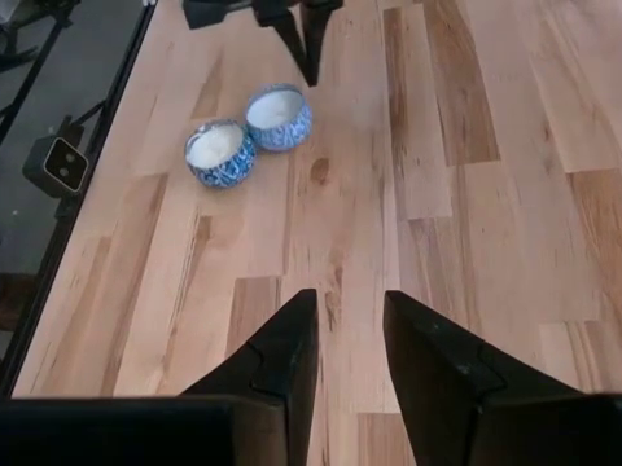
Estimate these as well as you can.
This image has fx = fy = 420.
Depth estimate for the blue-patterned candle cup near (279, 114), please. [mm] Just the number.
393
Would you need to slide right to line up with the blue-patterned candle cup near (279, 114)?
no
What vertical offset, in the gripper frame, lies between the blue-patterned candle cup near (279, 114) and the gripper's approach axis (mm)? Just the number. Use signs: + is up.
23
